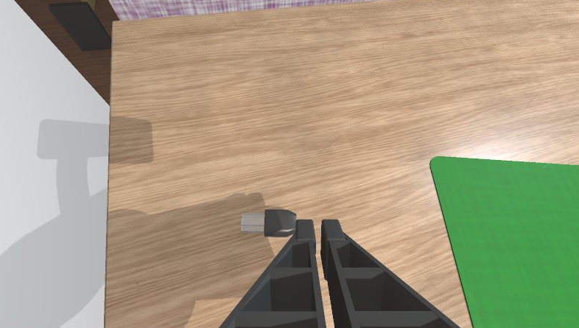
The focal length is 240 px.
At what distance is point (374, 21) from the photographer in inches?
11.07

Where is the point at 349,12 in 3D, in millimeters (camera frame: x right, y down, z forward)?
(72, -183, 283)

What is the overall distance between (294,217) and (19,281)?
0.634ft

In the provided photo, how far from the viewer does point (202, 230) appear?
162 millimetres

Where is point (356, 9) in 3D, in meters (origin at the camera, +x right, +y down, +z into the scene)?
(0.082, -0.190, 0.288)

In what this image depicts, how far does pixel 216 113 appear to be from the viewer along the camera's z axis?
203 millimetres

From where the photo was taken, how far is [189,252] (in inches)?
6.10

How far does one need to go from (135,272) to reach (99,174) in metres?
0.20

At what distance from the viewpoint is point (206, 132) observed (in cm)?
19.4

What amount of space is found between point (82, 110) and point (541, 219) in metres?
0.46

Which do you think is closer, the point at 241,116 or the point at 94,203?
the point at 241,116

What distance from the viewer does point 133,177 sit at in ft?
0.57

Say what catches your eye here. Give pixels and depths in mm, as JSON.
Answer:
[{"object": "plug", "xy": [269, 222], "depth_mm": 155}]

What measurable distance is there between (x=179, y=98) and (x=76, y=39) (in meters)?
1.48

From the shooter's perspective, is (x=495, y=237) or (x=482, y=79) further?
(x=482, y=79)

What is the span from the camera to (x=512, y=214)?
186mm

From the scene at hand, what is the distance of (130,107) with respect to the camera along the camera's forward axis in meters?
0.20

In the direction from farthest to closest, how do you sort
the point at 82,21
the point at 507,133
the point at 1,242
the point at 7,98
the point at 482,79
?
the point at 82,21 → the point at 482,79 → the point at 507,133 → the point at 7,98 → the point at 1,242
